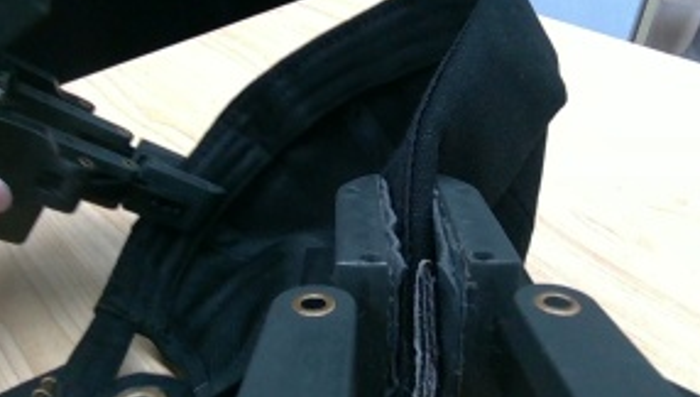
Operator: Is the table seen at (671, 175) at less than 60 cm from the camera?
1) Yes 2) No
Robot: 1) Yes
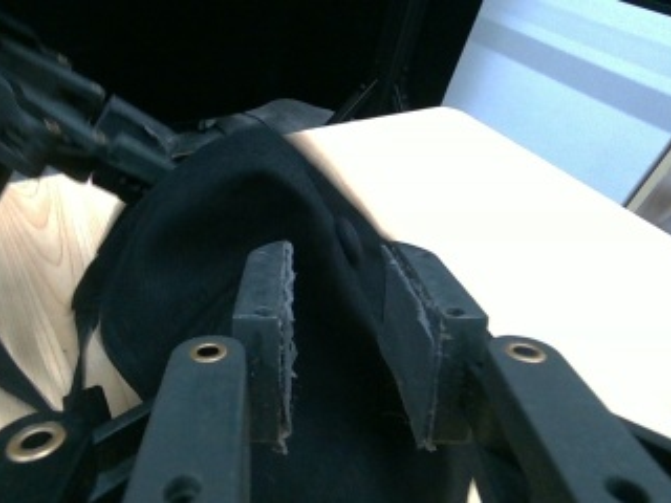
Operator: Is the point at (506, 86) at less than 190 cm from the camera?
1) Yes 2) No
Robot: 1) Yes
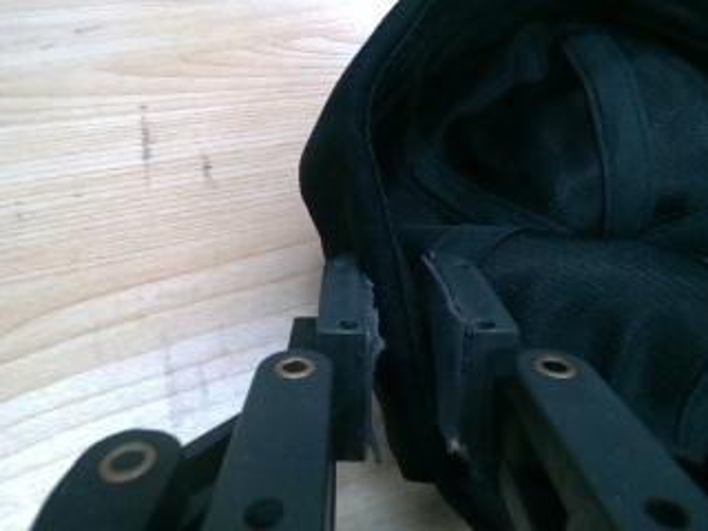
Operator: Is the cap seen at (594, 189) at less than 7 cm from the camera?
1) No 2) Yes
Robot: 1) No
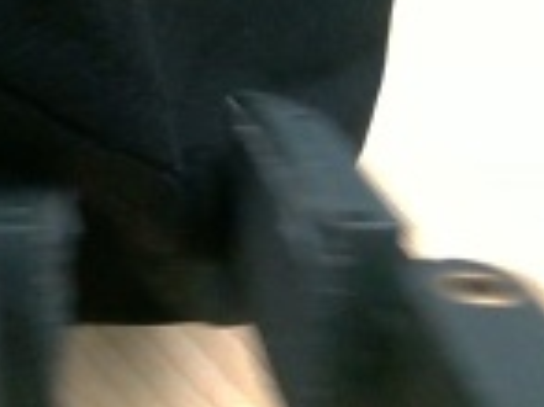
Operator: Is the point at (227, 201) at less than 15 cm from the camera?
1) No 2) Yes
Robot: 2) Yes
